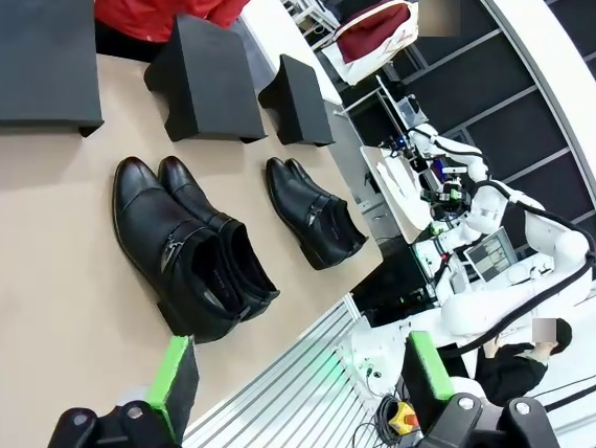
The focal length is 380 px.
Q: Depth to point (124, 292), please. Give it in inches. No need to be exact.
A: 17 in.
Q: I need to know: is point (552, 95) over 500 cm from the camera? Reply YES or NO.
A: NO
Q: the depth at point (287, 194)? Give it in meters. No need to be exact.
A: 0.80 m from the camera.
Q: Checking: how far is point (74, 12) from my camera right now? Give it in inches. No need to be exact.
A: 16 in.
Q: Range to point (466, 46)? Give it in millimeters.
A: Estimated at 3976 mm.
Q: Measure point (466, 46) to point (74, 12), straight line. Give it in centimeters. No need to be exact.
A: ~468 cm
